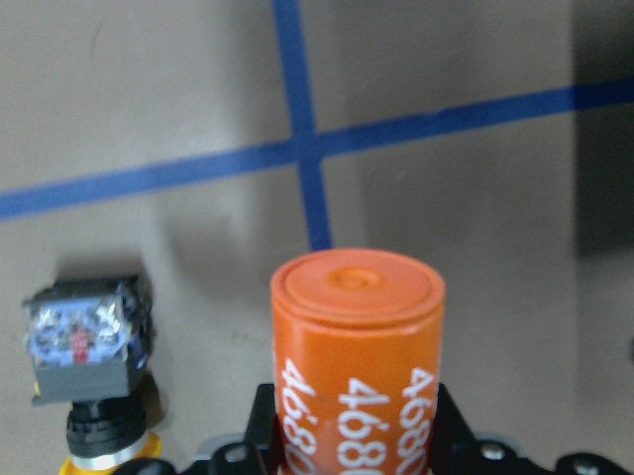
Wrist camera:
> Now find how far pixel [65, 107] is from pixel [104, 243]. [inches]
2.1
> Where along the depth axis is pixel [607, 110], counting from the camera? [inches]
7.6
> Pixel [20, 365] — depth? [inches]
7.6
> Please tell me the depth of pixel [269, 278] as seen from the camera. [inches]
7.7
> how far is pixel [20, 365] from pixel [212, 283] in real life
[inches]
3.5
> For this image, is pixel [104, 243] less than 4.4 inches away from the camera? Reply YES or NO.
NO
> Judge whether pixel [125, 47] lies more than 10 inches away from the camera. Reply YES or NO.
NO
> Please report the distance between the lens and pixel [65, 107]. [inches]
6.7
